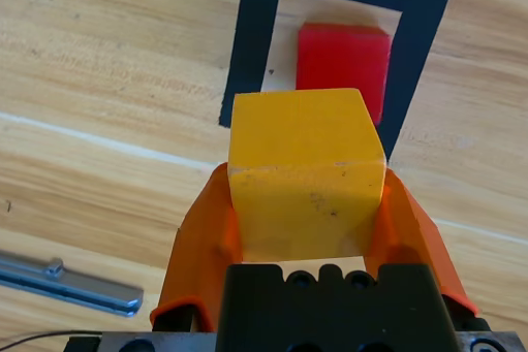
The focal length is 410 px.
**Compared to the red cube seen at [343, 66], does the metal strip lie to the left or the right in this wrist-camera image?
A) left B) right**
A

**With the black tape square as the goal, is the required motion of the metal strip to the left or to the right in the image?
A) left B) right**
B

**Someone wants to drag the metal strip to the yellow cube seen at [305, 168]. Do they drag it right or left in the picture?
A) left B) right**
B

